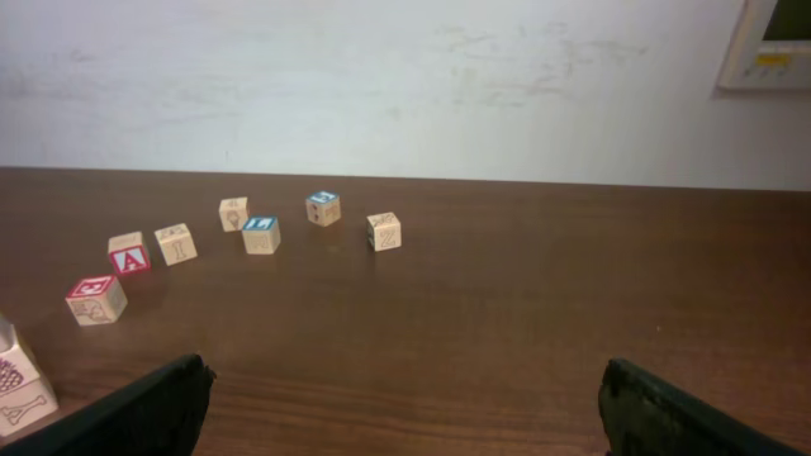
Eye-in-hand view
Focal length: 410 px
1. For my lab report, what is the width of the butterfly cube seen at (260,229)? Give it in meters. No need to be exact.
0.04 meters, roughly.
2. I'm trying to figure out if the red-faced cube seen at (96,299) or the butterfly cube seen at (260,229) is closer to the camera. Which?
the red-faced cube
